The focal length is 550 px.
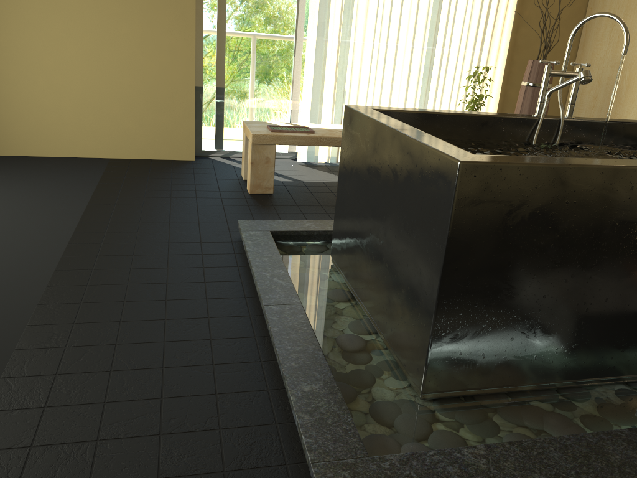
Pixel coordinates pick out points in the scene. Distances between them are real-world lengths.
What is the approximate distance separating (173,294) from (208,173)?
1.97 m

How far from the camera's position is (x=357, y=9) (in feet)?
14.0

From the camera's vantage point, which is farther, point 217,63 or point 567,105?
point 567,105

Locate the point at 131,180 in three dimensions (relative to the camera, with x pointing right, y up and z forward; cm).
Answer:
(-126, 34, 373)

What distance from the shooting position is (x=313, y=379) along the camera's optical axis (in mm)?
1602

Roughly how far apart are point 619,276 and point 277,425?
1101 millimetres

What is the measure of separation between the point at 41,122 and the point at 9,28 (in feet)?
2.14

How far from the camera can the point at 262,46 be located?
4400 mm

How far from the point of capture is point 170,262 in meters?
2.50

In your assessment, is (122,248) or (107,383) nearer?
(107,383)

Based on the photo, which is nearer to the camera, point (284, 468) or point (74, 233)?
point (284, 468)

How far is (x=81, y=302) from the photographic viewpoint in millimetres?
2094

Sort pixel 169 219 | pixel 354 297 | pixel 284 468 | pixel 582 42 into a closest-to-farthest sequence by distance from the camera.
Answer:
pixel 284 468 → pixel 354 297 → pixel 169 219 → pixel 582 42

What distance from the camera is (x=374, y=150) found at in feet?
6.59

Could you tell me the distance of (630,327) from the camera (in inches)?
68.4

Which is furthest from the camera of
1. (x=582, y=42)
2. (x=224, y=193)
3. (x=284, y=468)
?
(x=582, y=42)

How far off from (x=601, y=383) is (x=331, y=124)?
2773mm

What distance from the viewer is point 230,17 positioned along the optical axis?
4.27 metres

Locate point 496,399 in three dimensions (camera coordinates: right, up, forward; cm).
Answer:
(55, -52, 170)

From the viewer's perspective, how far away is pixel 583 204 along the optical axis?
1.53 metres

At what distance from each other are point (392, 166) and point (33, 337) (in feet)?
4.35

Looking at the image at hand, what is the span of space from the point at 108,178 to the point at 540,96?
2.73 m

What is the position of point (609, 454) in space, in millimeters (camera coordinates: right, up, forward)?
(739, -569, 1401)
